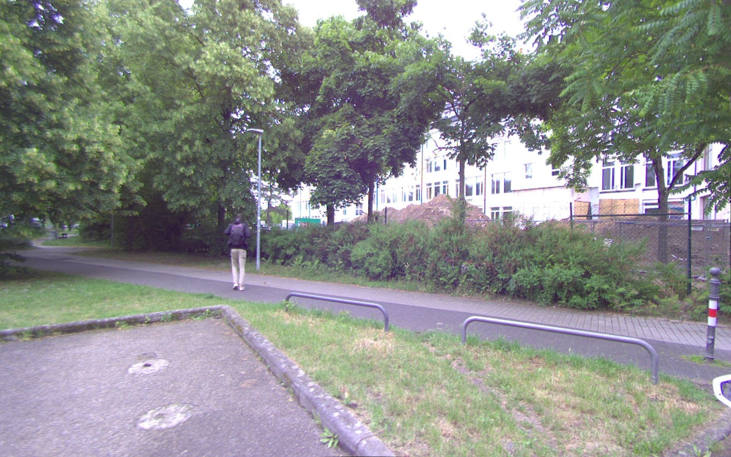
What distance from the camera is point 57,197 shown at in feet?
31.9

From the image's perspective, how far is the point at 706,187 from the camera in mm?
6832

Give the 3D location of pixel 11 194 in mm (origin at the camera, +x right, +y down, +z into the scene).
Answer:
(-8012, -804, 8413)

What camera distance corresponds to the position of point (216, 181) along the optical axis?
565 inches

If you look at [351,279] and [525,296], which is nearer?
[525,296]

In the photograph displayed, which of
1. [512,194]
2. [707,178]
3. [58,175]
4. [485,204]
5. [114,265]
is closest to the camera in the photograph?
[707,178]

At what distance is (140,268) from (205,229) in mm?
4103

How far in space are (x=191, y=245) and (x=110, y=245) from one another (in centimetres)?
586

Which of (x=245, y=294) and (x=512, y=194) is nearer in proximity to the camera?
(x=245, y=294)

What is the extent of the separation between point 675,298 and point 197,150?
1386 centimetres

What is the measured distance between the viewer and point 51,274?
10.7 meters

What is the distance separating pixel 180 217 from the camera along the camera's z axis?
22.8 metres

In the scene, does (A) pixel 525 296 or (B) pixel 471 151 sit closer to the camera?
(A) pixel 525 296

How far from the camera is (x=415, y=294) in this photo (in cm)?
851

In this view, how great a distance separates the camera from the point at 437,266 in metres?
9.14

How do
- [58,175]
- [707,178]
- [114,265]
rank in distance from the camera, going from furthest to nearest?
[114,265]
[58,175]
[707,178]

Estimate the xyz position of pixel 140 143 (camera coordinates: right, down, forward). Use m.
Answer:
(-7.89, -2.92, 12.98)

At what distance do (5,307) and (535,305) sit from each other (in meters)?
9.44

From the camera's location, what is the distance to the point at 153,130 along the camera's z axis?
42.7 ft

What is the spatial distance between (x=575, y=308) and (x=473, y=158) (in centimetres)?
489

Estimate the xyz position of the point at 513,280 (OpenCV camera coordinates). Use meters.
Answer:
(3.17, 1.03, 8.20)

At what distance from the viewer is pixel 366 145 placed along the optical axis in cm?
1153

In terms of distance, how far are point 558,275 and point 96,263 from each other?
580 inches
